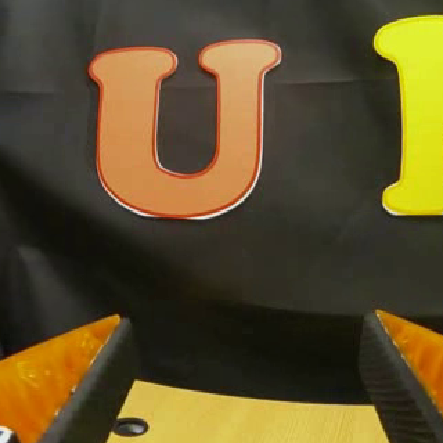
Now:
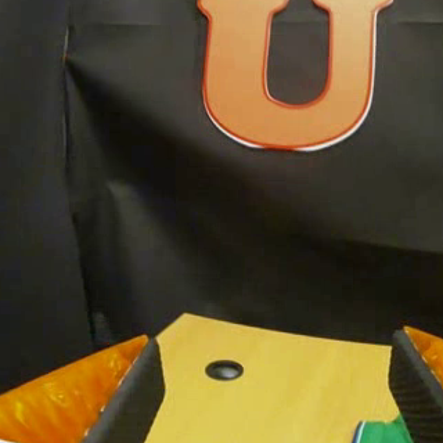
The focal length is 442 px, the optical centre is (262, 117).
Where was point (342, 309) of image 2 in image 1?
[249, 371]
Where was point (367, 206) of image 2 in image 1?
[260, 272]
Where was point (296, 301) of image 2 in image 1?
[203, 363]
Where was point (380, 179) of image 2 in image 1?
[270, 244]
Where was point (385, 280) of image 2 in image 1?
[288, 343]
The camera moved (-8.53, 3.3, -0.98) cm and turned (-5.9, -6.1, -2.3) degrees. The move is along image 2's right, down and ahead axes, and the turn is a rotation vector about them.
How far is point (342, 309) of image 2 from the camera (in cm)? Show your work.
In image 1: (249, 371)
Lens distortion: too large to triangulate
Estimated depth ≈ 54.7 cm
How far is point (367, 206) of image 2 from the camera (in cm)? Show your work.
In image 1: (260, 272)
Lens distortion: too large to triangulate
Estimated depth ≈ 52.2 cm
